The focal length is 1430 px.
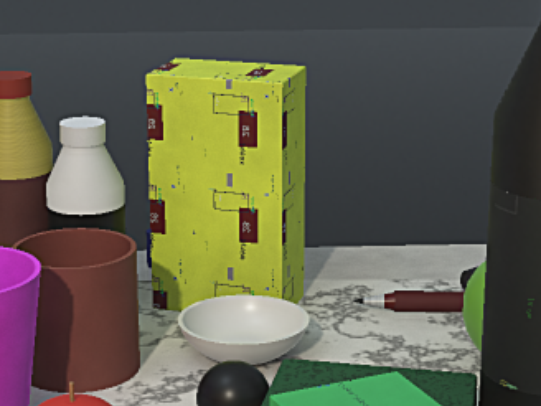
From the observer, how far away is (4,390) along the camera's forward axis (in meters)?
0.785

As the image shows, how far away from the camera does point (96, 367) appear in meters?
0.868

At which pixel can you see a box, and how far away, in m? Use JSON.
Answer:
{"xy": [226, 180], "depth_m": 0.957}

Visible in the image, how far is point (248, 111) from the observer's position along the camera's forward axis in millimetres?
938

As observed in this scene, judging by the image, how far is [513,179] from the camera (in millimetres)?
752

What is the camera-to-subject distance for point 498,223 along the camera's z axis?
76.8 centimetres

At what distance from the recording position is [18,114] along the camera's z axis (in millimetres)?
964

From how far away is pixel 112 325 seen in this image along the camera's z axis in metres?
0.867

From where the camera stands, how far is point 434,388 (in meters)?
0.802
